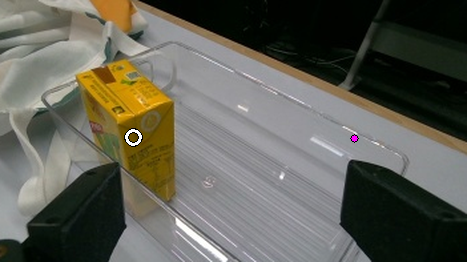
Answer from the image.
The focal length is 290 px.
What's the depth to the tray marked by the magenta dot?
25.7 centimetres.
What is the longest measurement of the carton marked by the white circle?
8.7 centimetres.
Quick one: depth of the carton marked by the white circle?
18.5 centimetres.
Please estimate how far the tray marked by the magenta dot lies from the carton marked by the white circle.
19.2 centimetres.
